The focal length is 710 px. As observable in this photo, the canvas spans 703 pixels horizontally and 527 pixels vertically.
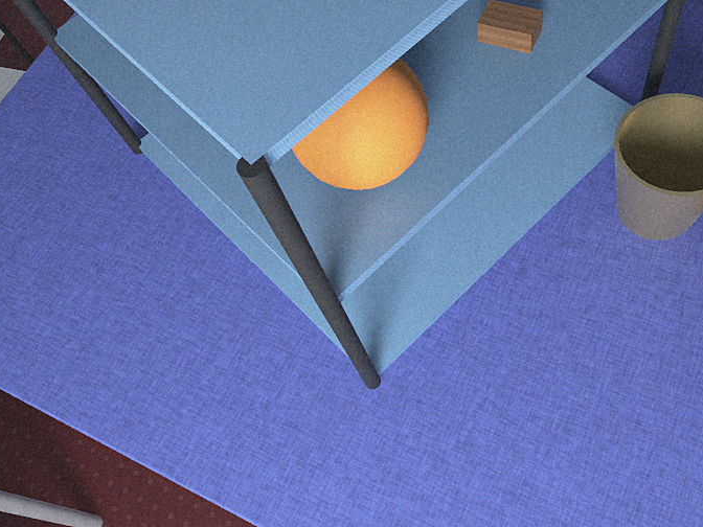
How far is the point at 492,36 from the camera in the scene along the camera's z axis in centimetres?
42.8

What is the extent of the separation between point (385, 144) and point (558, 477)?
9.62 inches

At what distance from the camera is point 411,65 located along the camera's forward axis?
1.441ft

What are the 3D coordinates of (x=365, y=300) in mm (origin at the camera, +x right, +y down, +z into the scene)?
(11, 27, 517)

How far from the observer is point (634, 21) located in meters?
0.422

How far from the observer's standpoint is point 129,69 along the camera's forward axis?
484mm

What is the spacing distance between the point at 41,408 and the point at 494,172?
1.262ft

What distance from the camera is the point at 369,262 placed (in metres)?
0.383

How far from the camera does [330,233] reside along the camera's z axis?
39.6 centimetres

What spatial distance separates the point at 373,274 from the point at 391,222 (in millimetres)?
138

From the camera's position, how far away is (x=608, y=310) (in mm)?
486

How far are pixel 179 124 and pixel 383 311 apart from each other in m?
0.188

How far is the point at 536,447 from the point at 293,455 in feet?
0.534

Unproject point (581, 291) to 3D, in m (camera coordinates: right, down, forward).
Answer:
(0.164, 0.020, 0.496)

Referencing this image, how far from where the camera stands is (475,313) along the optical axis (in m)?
0.505

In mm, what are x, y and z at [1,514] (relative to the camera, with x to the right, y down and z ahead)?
(-676, 487, 1412)

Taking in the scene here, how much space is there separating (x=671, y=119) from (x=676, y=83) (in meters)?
0.104

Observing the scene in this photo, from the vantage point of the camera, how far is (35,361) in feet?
1.831
